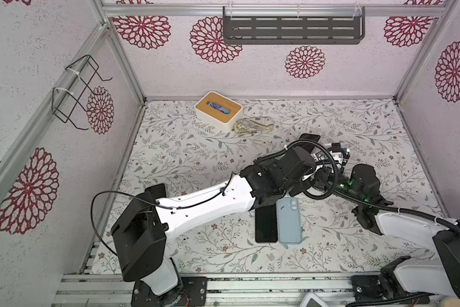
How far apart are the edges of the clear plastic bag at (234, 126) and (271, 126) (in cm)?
15.1
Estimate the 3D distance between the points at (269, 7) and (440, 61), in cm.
67.0
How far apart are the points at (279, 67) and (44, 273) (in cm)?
101.4
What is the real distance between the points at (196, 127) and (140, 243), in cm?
73.3
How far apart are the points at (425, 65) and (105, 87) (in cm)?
123.9
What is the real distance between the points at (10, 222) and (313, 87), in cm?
110.7
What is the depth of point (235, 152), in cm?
105.7
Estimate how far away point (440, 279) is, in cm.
51.8
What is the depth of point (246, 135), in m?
1.10
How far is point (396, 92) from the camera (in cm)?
126.0
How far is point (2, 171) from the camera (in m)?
0.58
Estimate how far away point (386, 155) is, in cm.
105.4
